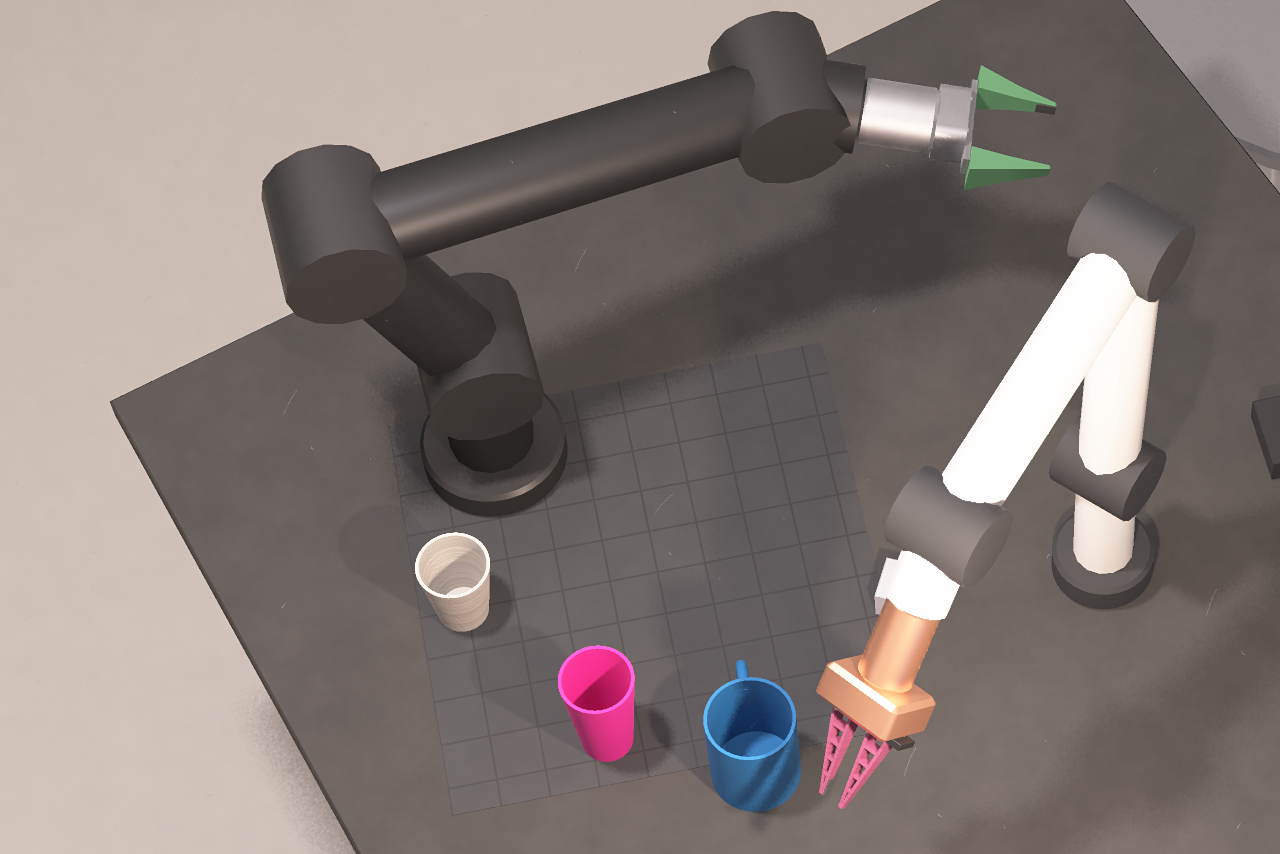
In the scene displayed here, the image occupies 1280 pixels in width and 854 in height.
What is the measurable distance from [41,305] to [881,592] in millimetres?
1737

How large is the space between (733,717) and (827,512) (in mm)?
248

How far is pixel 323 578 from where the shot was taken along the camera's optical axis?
335.8 cm

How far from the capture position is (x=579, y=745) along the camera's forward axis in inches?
127.76

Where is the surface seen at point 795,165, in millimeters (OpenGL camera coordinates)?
(136, 229, -3202)

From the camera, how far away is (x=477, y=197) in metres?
3.070

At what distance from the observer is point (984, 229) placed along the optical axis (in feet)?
11.495

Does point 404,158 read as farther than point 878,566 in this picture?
Yes

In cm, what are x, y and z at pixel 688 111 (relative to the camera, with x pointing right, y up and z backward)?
(4.2, 27.1, -313.9)

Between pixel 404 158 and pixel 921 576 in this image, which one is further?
pixel 404 158

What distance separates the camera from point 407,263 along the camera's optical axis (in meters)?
3.096

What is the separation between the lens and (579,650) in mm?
3169

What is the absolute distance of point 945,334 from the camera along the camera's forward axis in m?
3.444

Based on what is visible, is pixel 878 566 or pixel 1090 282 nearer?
pixel 1090 282

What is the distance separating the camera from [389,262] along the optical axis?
119.00 inches

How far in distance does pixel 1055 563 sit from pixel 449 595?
0.543 metres

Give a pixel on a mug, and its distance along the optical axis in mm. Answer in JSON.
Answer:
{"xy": [752, 742], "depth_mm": 3228}

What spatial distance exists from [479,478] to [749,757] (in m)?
0.417
